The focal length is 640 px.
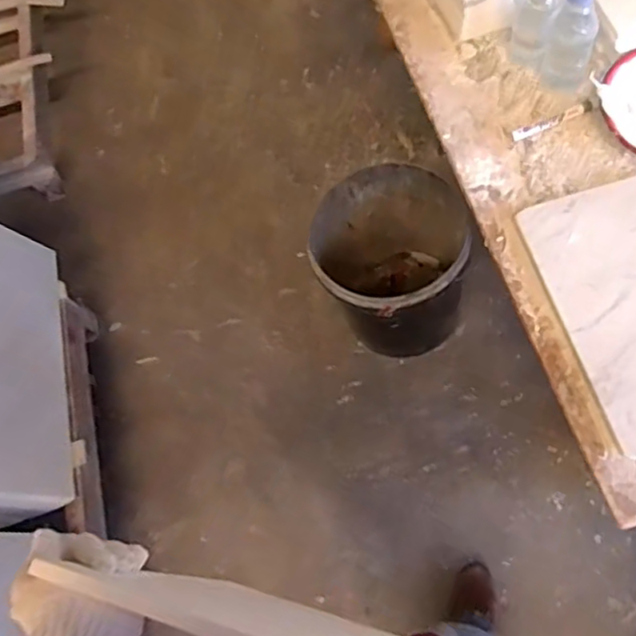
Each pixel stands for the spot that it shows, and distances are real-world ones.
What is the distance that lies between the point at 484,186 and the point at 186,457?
3.546 ft

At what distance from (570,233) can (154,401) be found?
1.17 m

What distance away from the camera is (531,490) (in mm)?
1399

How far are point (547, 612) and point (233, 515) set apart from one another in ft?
2.28

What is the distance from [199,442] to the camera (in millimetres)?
1596

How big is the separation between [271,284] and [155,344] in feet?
1.09

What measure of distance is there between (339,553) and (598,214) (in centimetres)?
99.2

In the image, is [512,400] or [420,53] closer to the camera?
[420,53]

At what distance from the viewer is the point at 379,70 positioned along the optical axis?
6.409 ft

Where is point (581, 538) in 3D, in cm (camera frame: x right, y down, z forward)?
(55.0, 45.9, 132.8)

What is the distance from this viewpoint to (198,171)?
6.463ft

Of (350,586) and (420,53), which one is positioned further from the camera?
(350,586)

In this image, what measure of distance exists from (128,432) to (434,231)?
87.1 cm

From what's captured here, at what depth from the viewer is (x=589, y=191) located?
0.73 m

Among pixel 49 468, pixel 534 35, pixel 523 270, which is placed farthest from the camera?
pixel 49 468

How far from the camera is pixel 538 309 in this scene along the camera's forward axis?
0.70 meters

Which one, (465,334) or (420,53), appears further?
(465,334)

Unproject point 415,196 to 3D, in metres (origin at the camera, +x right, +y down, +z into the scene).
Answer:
(0.220, -0.274, 1.408)

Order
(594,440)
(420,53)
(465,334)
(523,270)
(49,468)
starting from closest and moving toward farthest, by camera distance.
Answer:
(594,440)
(523,270)
(420,53)
(49,468)
(465,334)

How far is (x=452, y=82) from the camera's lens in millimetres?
853

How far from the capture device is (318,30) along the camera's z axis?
212.7 cm

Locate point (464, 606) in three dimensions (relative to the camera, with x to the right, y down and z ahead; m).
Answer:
(0.295, 0.571, 1.306)

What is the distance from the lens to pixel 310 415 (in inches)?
61.36
